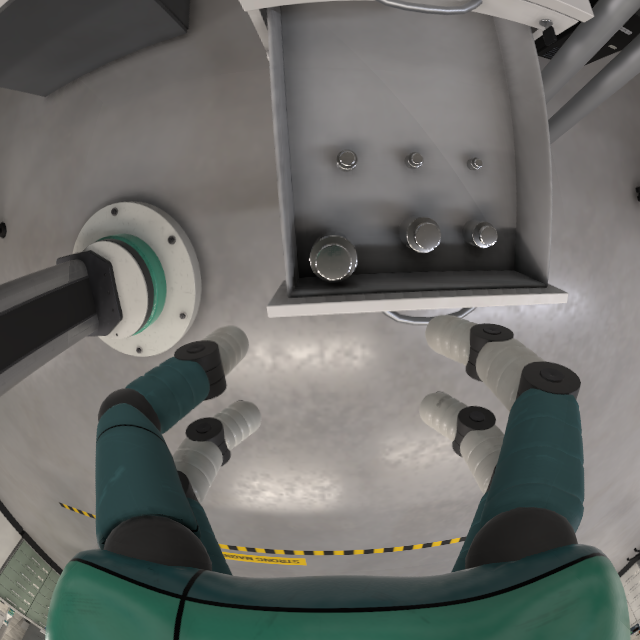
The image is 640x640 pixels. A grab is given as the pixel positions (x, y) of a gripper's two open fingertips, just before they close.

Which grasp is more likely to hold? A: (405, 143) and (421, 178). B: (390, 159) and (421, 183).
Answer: A

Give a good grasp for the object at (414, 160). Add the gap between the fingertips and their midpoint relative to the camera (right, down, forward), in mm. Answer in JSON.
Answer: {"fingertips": [[403, 148], [419, 174]], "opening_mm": 46, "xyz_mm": [136, -235, 425]}

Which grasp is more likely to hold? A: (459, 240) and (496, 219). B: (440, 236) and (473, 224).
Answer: A

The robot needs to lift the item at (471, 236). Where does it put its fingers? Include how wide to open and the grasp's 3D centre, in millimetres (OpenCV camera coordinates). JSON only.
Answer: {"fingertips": [[474, 252], [481, 214]], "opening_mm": 60, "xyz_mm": [241, -132, 436]}

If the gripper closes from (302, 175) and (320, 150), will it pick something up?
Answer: No

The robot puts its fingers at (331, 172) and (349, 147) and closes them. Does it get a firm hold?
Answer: Yes

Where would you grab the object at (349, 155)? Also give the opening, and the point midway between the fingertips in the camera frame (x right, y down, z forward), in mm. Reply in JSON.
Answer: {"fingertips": [[328, 158], [362, 167]], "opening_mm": 51, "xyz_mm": [37, -228, 427]}

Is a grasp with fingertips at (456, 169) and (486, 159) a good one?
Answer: Yes

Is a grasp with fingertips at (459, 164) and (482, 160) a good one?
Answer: Yes

